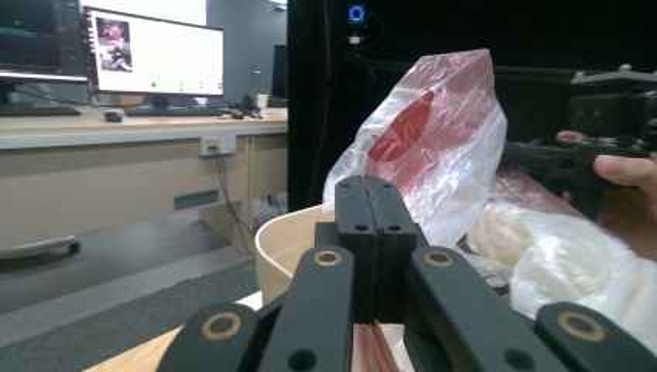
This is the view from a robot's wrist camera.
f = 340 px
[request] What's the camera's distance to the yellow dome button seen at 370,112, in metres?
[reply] no yellow dome button in this image
[request] Where in the image do you see the beige round container, and how far from the camera (in metres)?
[reply] 282,239, 0.20 meters
[request] Find any bag and give the pixel.
[reply] 440,130
